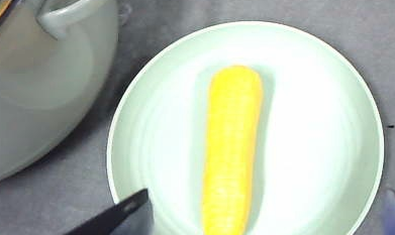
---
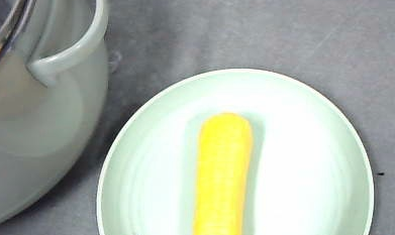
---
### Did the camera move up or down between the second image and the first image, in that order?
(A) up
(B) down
(B)

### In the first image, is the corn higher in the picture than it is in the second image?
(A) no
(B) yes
(B)

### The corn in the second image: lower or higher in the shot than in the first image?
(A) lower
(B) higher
(A)

